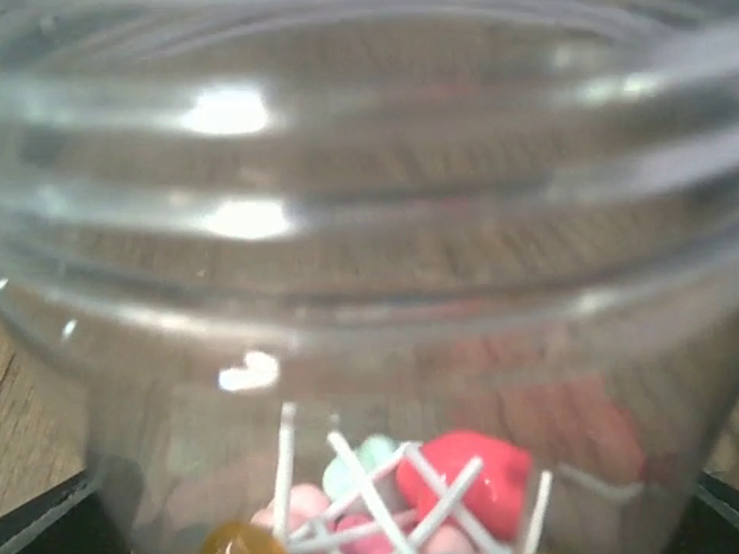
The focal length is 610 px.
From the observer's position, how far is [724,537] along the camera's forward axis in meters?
0.073

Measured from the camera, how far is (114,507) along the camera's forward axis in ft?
0.303

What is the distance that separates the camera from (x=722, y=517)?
0.239 ft

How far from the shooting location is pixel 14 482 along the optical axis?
0.147m

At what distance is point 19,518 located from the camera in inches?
2.88

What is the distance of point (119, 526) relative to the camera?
0.094 metres
